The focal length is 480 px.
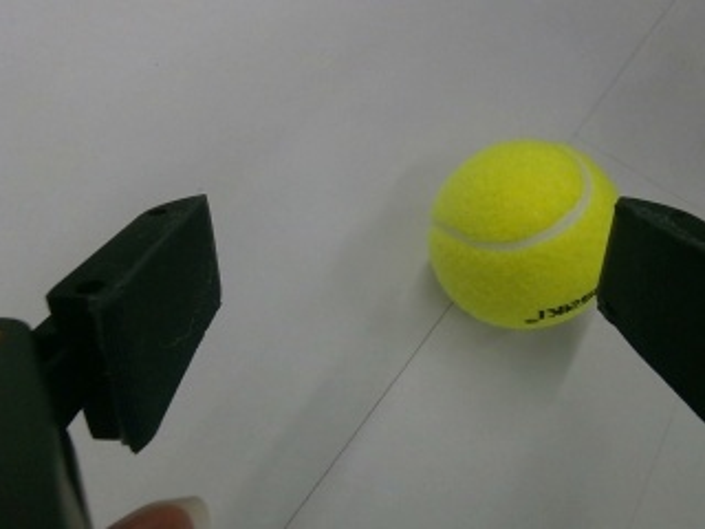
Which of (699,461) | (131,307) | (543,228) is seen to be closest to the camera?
(131,307)

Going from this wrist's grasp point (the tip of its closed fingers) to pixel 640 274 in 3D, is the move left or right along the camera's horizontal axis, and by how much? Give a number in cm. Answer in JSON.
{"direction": "right", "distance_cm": 4.3}

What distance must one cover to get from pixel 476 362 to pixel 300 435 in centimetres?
7.0

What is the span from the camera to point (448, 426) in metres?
0.167

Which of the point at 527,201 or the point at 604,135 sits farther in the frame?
the point at 604,135

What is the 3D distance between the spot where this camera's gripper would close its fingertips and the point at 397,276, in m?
0.089

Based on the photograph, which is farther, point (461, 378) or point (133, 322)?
point (461, 378)

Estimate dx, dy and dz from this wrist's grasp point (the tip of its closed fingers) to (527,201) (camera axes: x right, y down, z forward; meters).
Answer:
(0.042, -0.014, 0.033)

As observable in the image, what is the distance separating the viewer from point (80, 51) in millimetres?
245

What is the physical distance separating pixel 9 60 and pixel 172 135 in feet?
0.311

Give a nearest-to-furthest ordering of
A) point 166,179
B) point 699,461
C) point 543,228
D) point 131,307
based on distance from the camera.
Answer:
point 131,307 → point 543,228 → point 699,461 → point 166,179

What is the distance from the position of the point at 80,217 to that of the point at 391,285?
12.9 cm

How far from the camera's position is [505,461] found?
0.534 ft

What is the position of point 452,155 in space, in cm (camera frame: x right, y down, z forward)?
(4.8, -5.2, 22.8)

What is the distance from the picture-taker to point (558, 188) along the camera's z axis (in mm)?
140

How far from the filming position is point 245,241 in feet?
0.649

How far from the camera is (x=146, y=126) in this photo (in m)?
0.223

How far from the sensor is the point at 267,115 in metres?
0.231

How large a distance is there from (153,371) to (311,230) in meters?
0.129

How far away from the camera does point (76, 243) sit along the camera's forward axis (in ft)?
0.633

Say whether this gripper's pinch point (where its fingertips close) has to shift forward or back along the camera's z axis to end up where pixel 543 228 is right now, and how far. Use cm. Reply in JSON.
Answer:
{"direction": "forward", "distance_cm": 3.2}

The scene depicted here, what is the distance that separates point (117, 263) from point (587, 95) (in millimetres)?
264

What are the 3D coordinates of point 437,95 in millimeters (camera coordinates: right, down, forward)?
(44, -88, 247)

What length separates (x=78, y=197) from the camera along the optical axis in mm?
203

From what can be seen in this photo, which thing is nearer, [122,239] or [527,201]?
[122,239]

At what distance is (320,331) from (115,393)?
4.41 inches

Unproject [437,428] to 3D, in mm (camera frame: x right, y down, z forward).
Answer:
(30, 58, 167)
